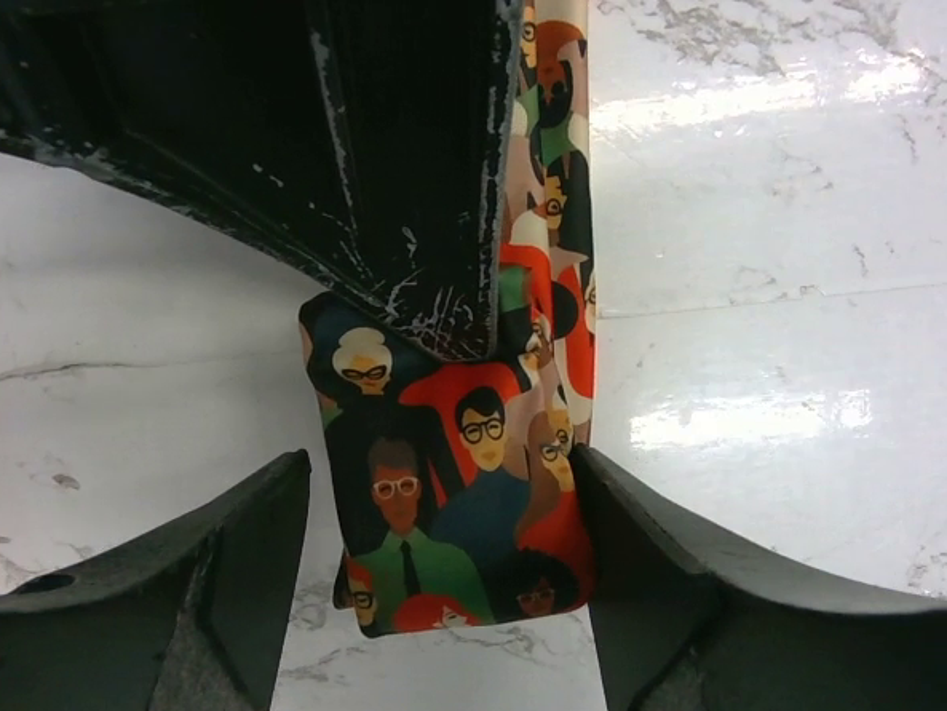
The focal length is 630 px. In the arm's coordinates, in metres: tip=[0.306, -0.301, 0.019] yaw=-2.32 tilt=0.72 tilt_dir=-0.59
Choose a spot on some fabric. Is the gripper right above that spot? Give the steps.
Fabric: at (462, 528)
Spot straight below the gripper: (438, 464)
Offset right in the image ≈ 0.009 m
Offset up in the image ≈ -0.002 m
Image right, in the arm's axes = (cos(yaw), sin(yaw)) = (cos(-2.32), sin(-2.32)) = (-0.681, -0.732)
Image up, in the arm's axes = (-sin(yaw), cos(yaw)) = (0.732, -0.681)
Move = offset right × image right + offset up × image up = 0.009 × (-0.681, -0.732) + (-0.002) × (0.732, -0.681) = (-0.008, -0.005) m
New position = tip + move = (0.306, -0.301) + (-0.008, -0.005) = (0.298, -0.306) m
Distance to move = √((-0.008)² + (-0.005)²) = 0.009 m
Lined up (within 0.02 m)? 0.009 < 0.02, so yes
